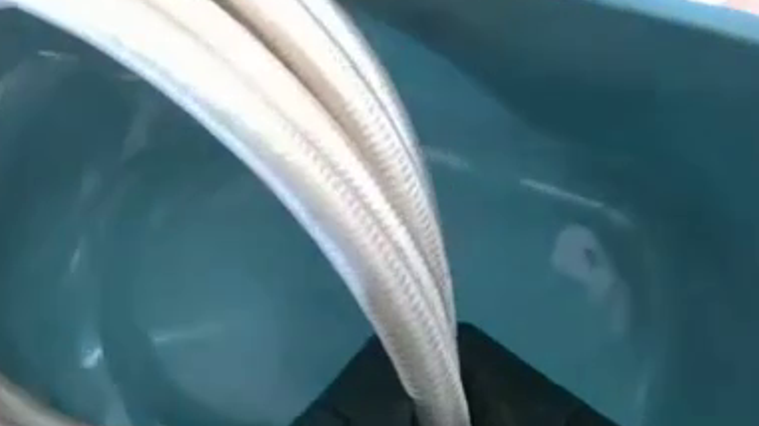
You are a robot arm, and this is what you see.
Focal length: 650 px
end effector advance needed to reach the teal bin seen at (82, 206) ... 5.9 cm
the teal bin L-R distance from jaws ... Left: 8.3 cm
gripper-frame up/down to the teal bin ... Up: 0.5 cm
